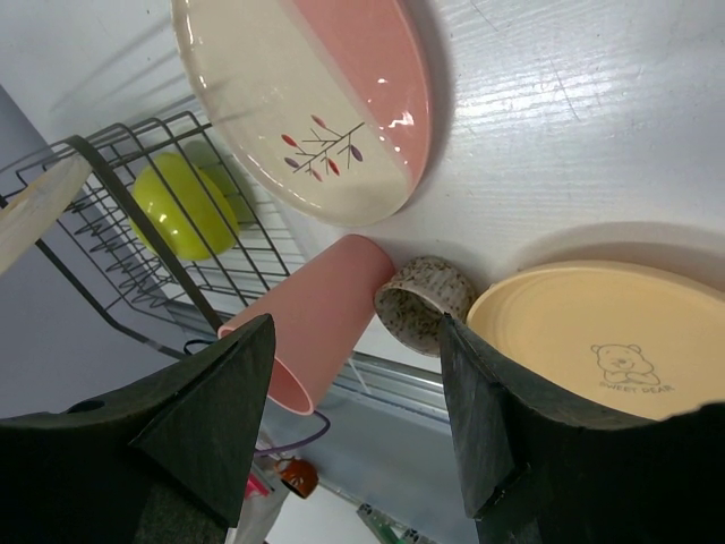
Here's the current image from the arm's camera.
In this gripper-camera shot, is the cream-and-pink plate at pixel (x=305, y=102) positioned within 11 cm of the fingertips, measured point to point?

no

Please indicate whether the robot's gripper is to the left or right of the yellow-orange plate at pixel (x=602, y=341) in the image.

left

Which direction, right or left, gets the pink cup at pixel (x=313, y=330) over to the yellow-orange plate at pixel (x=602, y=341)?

right

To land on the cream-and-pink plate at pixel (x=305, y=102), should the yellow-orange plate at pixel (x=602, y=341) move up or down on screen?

up

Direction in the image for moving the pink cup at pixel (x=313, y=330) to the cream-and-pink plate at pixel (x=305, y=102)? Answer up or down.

up

